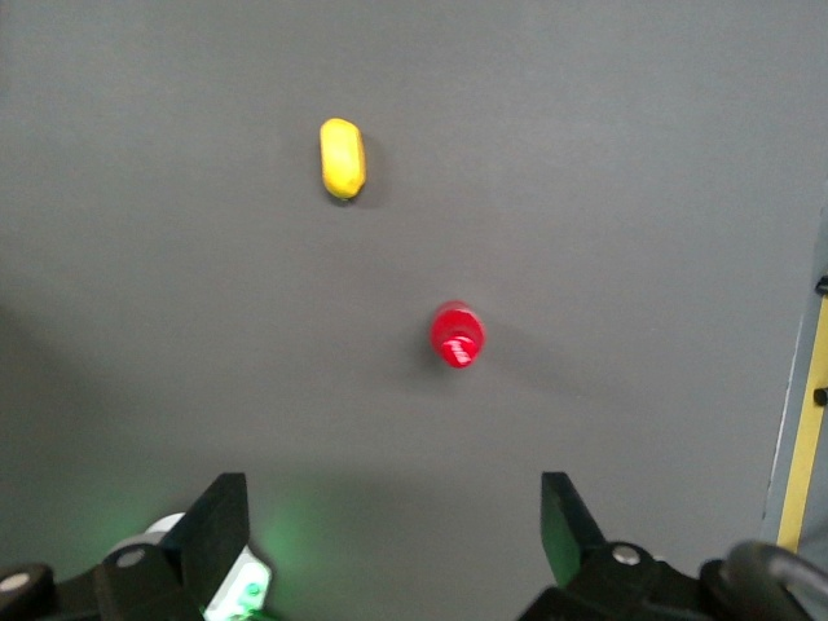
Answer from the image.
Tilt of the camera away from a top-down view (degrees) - 6°
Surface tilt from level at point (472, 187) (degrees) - 0°
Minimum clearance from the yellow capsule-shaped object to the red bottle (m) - 0.149 metres
